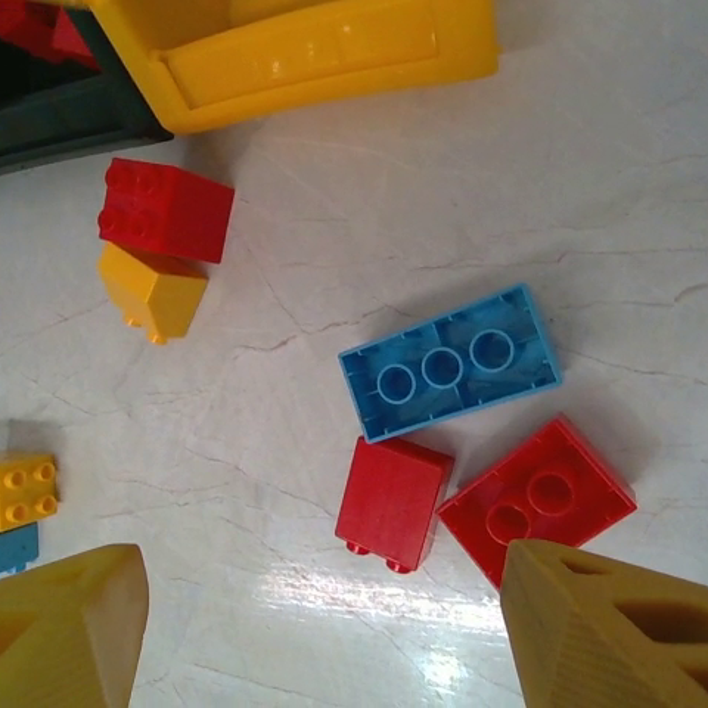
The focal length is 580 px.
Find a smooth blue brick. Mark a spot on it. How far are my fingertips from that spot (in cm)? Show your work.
Where the fingertips would meet: at (322, 574), depth ≈ 9.3 cm
Smooth blue brick: at (483, 354), depth ≈ 17.9 cm
Ahead = object depth - fingertip depth = 17.9 - 9.3 = 8.6 cm
Right of the fingertips ≈ 5.1 cm
Down from the fingertips ≈ -3.5 cm
Total distance = √(ahead² + right² + down²) = √(8.6² + 5.1² + (-3.5)²) = 10.6 cm
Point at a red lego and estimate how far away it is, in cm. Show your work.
Position in the image: (553, 490)
Edge pixels: (472, 558), (601, 458)
Apparent size = √((601 - 472)² + (558 - 458)²) = 163 px
Real size ≈ 4.9 cm
Distance = focal length × real size / apparent size = 580 × 4.9 / 163 = 17.4 cm
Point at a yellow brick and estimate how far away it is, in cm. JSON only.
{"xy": [0, 490], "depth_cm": 26.9}
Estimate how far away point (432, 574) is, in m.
0.207
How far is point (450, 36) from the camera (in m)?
0.160
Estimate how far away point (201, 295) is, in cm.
24.9
